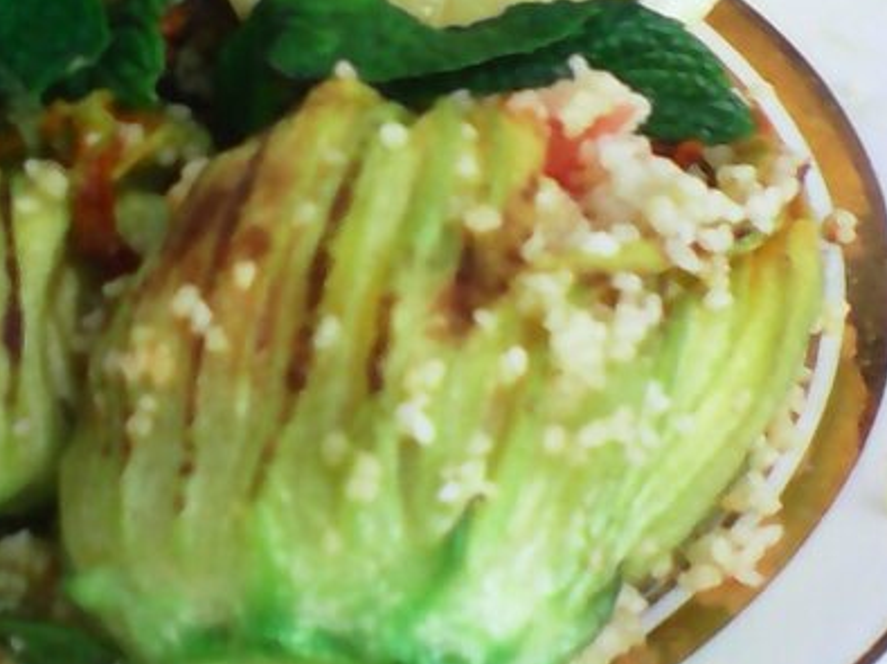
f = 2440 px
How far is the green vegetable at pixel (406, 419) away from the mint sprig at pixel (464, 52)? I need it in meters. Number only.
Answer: 0.050
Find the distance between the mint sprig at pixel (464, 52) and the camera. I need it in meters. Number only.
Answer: 0.264
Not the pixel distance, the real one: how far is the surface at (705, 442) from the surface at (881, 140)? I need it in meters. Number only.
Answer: 0.058
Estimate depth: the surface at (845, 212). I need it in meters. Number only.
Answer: 0.278
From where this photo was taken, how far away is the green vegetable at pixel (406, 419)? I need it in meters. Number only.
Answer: 0.233
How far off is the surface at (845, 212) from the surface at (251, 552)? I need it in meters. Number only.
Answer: 0.089
